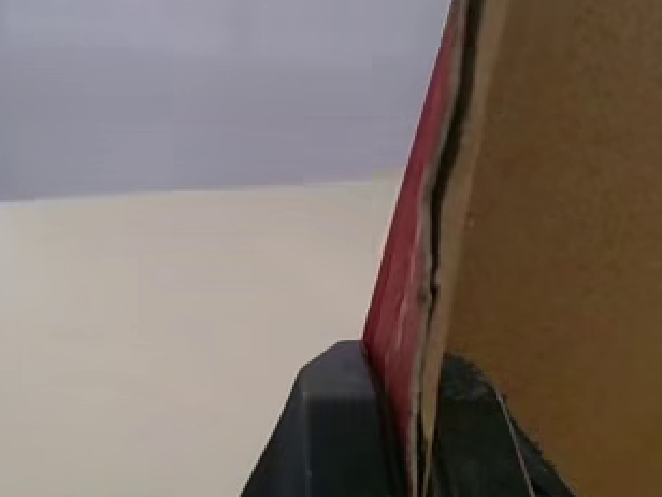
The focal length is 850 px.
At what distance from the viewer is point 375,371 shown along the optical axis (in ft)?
0.26

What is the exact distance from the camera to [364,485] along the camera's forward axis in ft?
0.21

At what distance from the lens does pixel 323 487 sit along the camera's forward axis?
0.07 m

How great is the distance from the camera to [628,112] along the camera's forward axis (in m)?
0.10

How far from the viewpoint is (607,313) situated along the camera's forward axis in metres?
0.12

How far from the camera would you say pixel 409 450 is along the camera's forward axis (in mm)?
68
